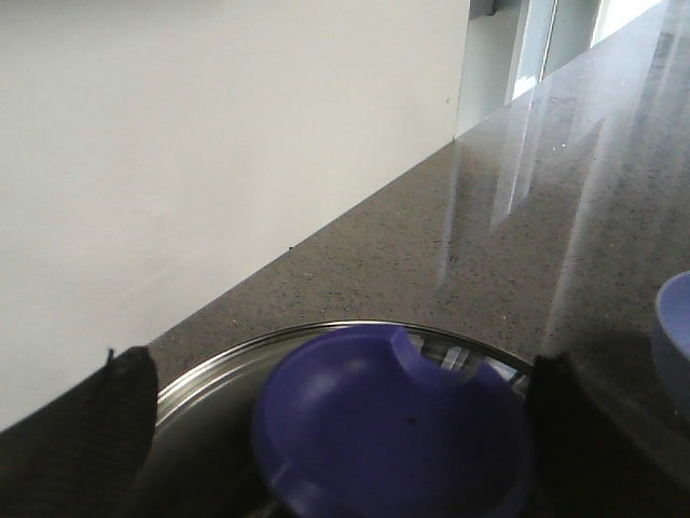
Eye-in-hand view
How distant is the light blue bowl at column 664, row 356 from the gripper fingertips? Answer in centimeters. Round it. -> That's about 29 cm.
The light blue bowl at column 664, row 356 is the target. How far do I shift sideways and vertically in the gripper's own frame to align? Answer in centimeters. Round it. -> Move 20 cm to the right and 11 cm down.
